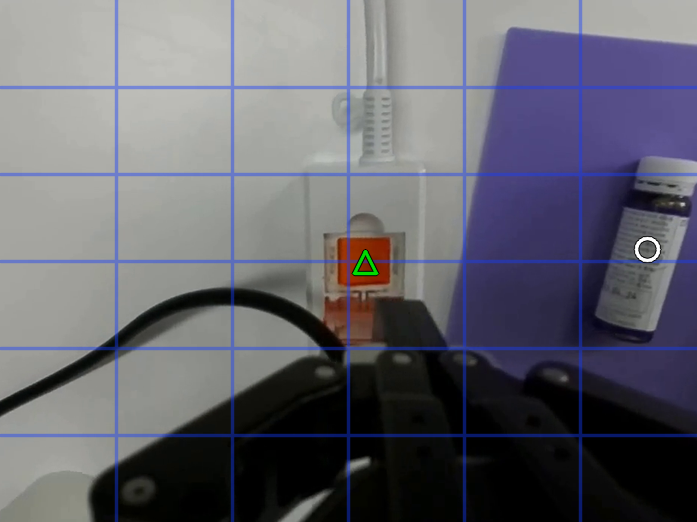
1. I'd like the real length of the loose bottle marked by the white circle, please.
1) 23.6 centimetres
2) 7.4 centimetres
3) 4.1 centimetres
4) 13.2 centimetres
2)
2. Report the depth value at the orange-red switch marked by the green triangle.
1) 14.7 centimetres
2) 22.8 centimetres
2)
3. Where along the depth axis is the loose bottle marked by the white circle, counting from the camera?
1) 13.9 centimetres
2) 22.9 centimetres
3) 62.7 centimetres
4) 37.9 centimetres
2)
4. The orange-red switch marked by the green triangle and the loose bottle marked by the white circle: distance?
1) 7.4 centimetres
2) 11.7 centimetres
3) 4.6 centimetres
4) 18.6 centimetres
2)
